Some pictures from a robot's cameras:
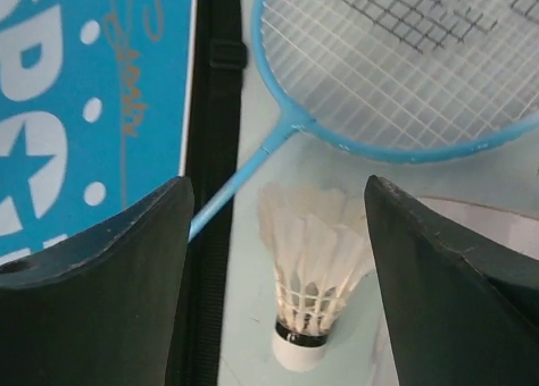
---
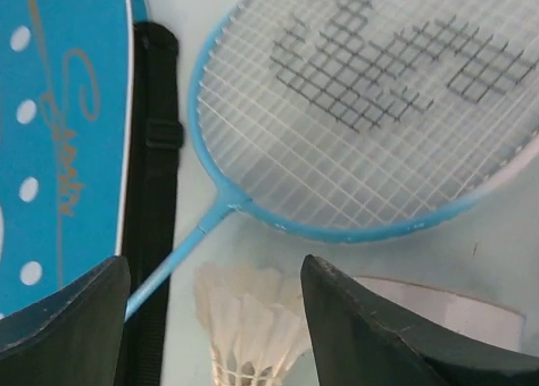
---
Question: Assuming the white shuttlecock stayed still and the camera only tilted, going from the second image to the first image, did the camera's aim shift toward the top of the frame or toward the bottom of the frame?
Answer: Toward the bottom of the frame.

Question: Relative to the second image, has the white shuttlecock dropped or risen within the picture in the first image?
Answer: Risen.

